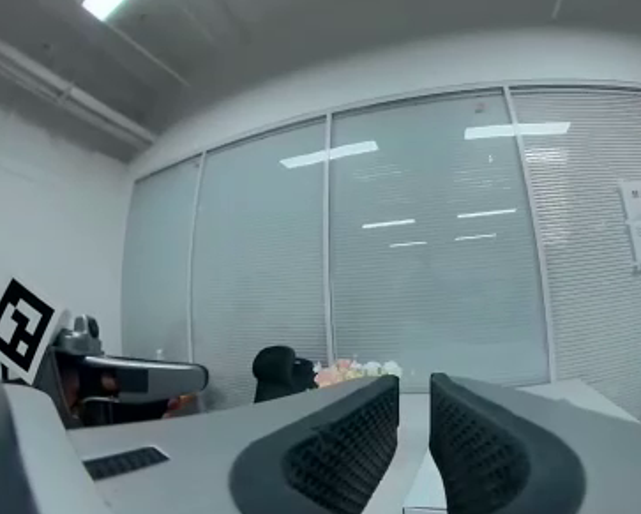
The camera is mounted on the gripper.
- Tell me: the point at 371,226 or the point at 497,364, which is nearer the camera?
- It looks like the point at 497,364 is nearer.
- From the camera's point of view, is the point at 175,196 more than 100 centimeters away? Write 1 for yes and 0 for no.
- 1
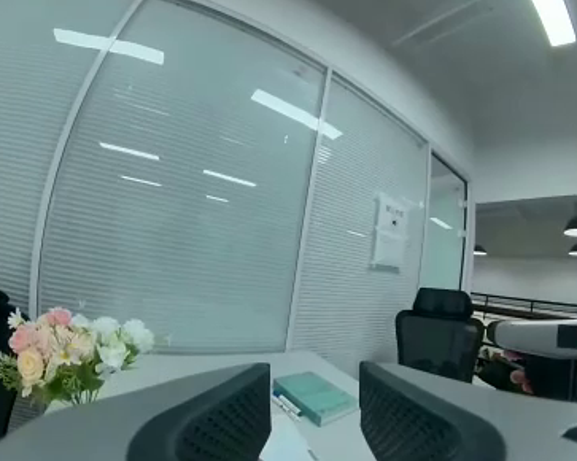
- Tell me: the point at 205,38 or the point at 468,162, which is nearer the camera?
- It looks like the point at 205,38 is nearer.
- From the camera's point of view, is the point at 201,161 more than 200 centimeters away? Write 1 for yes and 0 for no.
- 0
